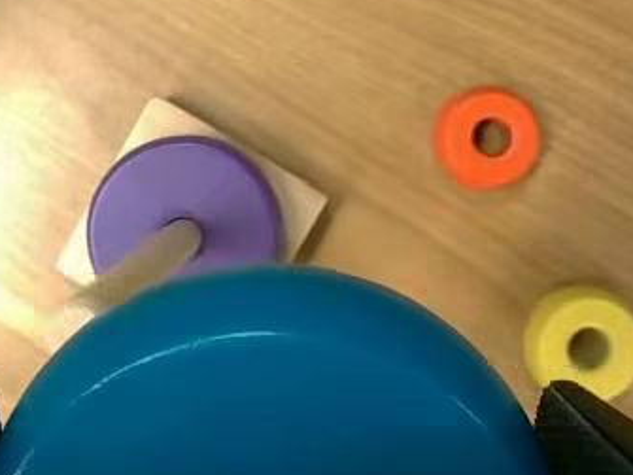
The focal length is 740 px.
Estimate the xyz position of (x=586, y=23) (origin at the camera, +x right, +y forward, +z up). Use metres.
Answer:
(0.117, 0.317, 0.093)

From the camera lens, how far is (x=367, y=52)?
0.315 meters

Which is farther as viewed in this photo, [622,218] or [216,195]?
[622,218]

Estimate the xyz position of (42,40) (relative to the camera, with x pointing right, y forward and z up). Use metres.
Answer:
(-0.121, 0.309, 0.086)

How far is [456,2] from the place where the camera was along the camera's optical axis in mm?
314

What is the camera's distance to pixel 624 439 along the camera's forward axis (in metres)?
0.076

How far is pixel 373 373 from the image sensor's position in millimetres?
81

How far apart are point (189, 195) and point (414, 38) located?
12.0 cm

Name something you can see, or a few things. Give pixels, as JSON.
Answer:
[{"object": "dark blue ring", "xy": [271, 426]}]

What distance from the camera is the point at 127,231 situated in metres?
0.280

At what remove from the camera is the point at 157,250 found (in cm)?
21.2

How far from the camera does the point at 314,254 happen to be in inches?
12.79

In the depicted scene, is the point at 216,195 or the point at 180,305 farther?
the point at 216,195

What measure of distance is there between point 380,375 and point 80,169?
0.263 m

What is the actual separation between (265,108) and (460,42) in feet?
0.292

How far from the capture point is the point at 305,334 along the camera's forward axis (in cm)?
8.0

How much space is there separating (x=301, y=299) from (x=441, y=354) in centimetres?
1.7
